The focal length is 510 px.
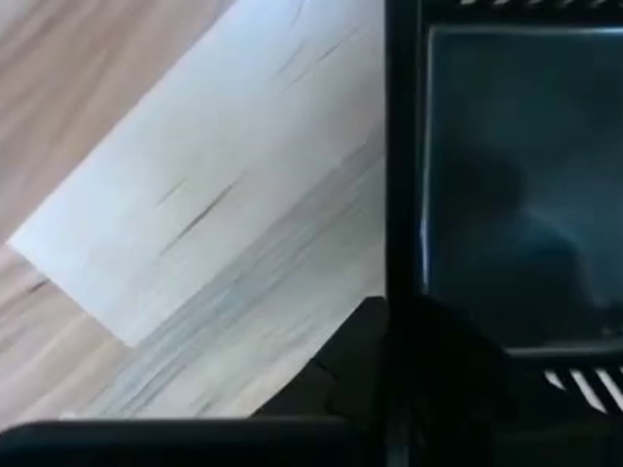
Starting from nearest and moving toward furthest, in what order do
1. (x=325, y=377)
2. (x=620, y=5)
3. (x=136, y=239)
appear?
1. (x=325, y=377)
2. (x=620, y=5)
3. (x=136, y=239)

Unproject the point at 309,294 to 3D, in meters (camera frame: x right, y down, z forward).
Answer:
(0.000, 0.017, 0.146)

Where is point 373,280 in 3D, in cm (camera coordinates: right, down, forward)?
(1.8, 1.3, 14.3)

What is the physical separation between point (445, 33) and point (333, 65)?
0.092 ft

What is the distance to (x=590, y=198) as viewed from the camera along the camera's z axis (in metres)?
0.13

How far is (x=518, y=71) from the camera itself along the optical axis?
122 millimetres

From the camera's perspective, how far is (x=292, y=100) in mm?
130

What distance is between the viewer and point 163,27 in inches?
4.97

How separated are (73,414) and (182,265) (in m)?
0.06

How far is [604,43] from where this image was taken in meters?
0.12

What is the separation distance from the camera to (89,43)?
12.8 cm

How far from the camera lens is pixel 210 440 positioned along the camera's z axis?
0.118ft

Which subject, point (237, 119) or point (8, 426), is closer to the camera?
point (237, 119)

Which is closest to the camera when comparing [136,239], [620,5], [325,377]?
[325,377]

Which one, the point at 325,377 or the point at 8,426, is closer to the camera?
the point at 325,377

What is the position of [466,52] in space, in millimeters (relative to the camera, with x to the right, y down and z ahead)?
(38, -44, 122)

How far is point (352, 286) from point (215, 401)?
0.185 ft

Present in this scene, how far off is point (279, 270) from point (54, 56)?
0.08 m

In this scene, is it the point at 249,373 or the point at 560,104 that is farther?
the point at 249,373

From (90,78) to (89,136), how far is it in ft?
0.05

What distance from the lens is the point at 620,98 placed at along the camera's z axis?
0.12 metres

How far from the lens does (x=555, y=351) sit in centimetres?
14.3
